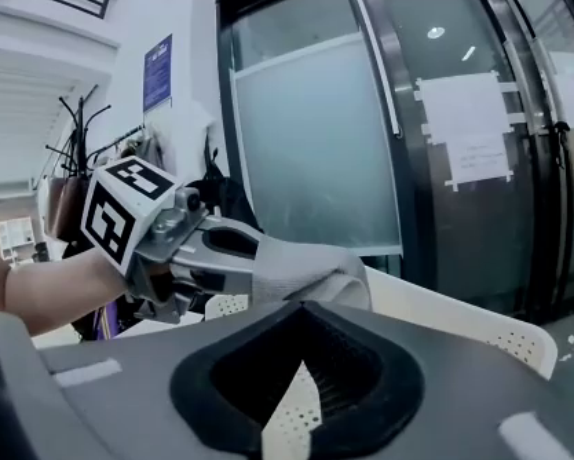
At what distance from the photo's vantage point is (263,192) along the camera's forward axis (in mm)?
1289

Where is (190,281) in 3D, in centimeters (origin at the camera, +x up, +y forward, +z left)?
(-4.6, 17.5, 8.3)

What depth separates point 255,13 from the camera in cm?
103.3

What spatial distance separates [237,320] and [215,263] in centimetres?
8.8

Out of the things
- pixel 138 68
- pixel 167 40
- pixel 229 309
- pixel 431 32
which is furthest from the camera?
pixel 138 68

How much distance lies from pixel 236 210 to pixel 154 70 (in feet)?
3.840

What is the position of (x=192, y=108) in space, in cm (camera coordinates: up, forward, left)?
(51.5, 77.6, 42.6)

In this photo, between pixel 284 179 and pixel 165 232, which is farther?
pixel 284 179

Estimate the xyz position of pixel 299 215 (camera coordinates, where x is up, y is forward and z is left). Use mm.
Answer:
(84, 1236, -73)

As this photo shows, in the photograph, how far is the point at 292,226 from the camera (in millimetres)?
1268

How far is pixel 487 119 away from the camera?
2.202 ft

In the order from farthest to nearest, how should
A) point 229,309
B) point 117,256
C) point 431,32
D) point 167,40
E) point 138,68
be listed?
point 138,68 → point 167,40 → point 431,32 → point 229,309 → point 117,256

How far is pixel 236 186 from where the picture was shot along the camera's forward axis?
75.5 cm

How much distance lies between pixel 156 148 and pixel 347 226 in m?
1.033

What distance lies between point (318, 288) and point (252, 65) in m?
1.510

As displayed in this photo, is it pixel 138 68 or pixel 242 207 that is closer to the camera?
pixel 242 207

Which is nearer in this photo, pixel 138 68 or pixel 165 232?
pixel 165 232

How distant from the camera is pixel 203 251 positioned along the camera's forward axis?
0.176m

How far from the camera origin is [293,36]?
984mm

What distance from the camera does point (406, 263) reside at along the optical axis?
966 mm

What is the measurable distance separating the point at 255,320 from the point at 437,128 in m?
1.155

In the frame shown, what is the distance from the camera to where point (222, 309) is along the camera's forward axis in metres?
0.343

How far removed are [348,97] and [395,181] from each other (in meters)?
0.529
